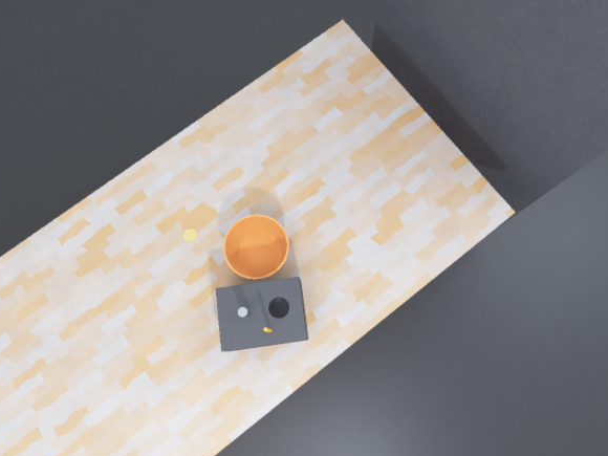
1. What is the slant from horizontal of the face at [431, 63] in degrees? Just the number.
90
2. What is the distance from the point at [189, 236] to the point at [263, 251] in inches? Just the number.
5.4
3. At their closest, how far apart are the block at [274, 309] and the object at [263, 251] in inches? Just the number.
0.3
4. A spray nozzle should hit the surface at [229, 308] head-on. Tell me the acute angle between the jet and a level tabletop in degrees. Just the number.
90
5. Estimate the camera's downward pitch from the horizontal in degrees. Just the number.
77
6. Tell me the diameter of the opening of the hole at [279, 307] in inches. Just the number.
1.3
